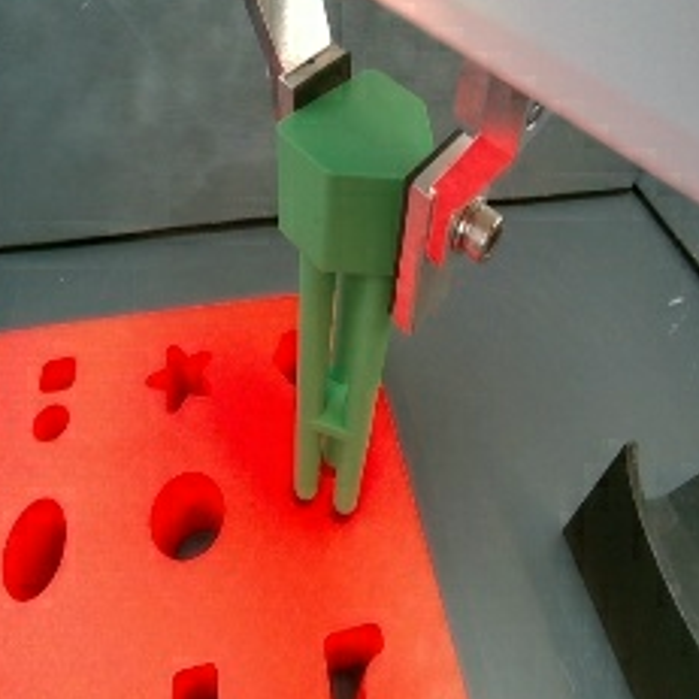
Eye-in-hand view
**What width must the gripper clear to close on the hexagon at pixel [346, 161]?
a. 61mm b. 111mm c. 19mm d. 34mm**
d. 34mm

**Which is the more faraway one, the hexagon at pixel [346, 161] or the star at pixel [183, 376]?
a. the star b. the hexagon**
a. the star

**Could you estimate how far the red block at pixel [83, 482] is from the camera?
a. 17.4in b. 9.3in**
b. 9.3in

